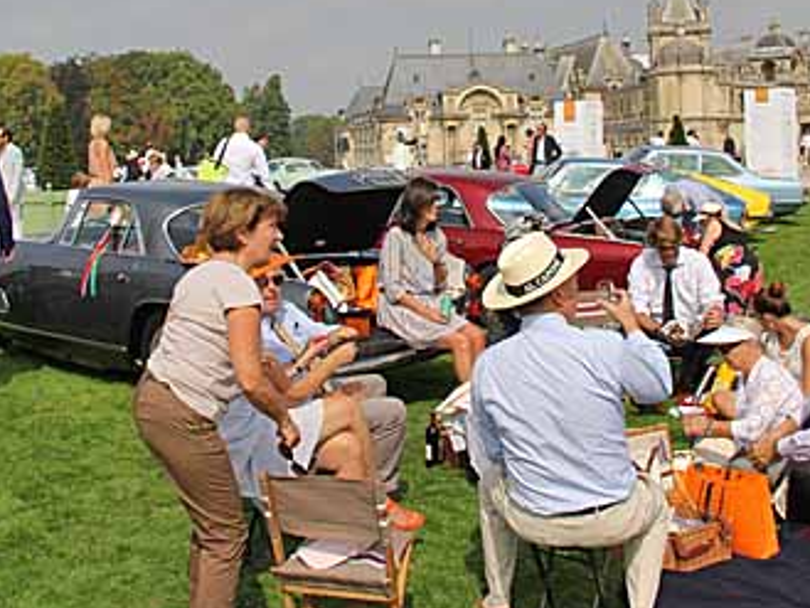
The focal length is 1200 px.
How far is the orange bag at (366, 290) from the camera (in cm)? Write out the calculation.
Endpoints: (365, 264), (363, 311)
Physical size ≈ 37.0 cm
Size in the image = √((365 - 363)² + (311 - 264)²) = 47 px
Distance from the camera = focal length · physical size / size in the image = 1200 · 37.0 / 47 = 944.7 cm
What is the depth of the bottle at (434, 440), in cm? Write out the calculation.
Endpoints: (433, 414), (433, 466)
Physical size ≈ 34.2 cm
Size in the image = 466 - 414 = 52 px
Distance from the camera = focal length · physical size / size in the image = 1200 · 34.2 / 52 = 789.2 cm
